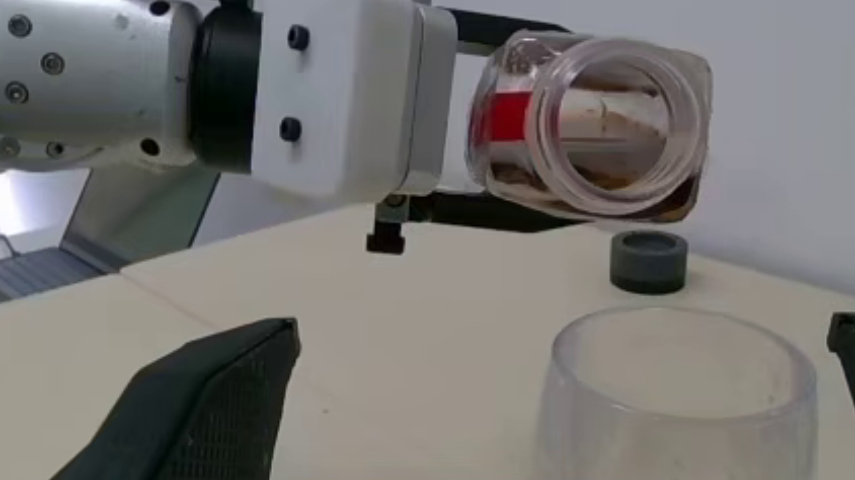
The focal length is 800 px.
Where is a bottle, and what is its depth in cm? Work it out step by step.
Position in the image: (588, 130)
Edges: (469, 116), (705, 139)
Size in pixels = √((705 - 469)² + (139 - 116)²) = 237 px
Actual size ≈ 5.4 cm
Distance from the camera = focal length · actual size / size in pixels = 800 · 5.4 / 237 = 18.2 cm
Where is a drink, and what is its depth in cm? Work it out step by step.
Position in the image: (604, 171)
Edges: (469, 116), (707, 139)
Size in pixels = √((707 - 469)² + (139 - 116)²) = 239 px
Actual size ≈ 5.5 cm
Distance from the camera = focal length · actual size / size in pixels = 800 · 5.5 / 239 = 18.4 cm
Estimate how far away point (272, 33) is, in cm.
19.2
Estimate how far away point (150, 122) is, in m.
0.21
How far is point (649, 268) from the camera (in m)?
0.64
